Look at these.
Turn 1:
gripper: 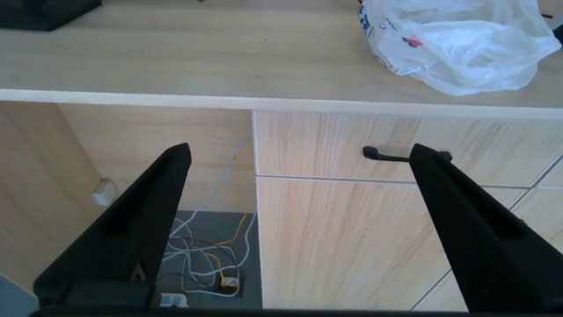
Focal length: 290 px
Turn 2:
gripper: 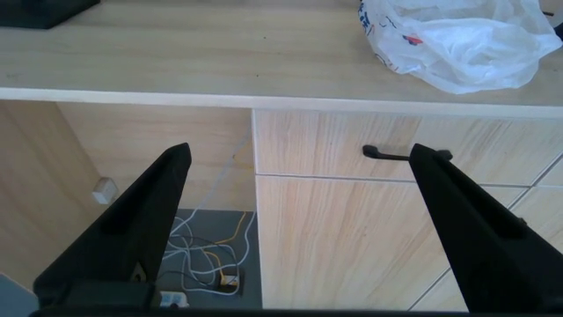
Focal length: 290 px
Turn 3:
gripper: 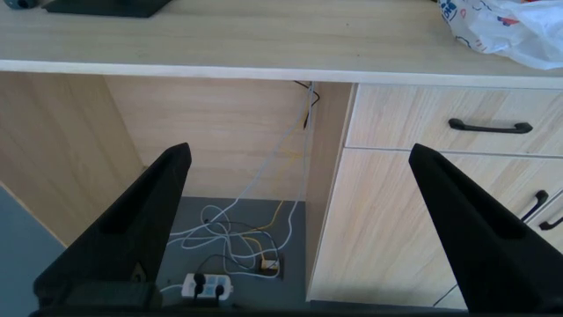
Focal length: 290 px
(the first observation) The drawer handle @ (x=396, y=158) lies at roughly forty-two centimetres from the camera.
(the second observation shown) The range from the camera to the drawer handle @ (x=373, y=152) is forty-two centimetres.
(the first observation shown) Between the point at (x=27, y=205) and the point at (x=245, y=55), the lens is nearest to the point at (x=245, y=55).
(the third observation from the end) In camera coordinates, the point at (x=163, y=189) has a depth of ten centimetres.
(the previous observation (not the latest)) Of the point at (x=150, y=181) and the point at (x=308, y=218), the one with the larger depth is the point at (x=308, y=218).
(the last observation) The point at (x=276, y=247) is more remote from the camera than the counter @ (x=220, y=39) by seventy-five centimetres.
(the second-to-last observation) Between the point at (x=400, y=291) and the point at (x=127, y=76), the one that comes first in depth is the point at (x=127, y=76).
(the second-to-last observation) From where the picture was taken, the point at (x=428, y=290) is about seventy-eight centimetres away.
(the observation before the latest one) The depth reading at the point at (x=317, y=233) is fifty-nine centimetres.
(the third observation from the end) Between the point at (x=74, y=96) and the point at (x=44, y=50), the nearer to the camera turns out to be the point at (x=74, y=96).
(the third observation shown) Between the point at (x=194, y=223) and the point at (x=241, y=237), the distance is twenty-four centimetres.
